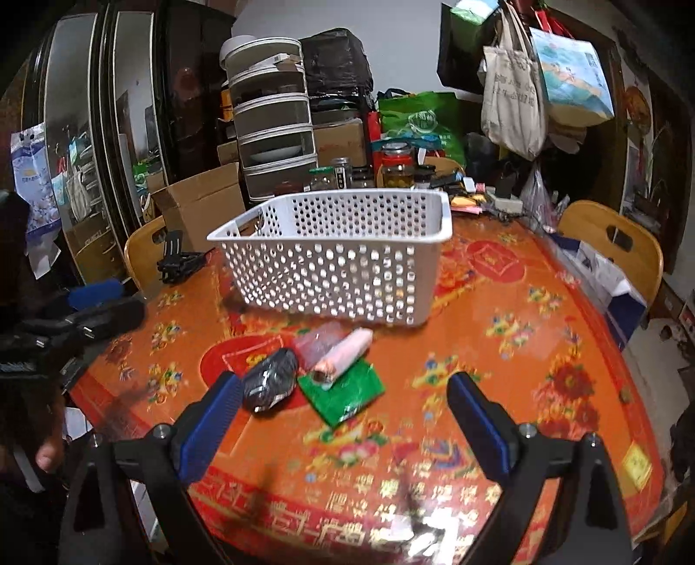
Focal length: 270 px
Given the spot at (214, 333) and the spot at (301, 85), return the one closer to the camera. I'd say the spot at (214, 333).
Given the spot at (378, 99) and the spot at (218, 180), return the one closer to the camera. I'd say the spot at (218, 180).
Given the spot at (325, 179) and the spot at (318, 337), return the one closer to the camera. I'd say the spot at (318, 337).
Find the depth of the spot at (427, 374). Close to 26.2 cm.
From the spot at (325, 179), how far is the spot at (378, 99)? Straight line: 96.1 cm.
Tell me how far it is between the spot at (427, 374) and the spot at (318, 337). My estimate is 12.2 cm.
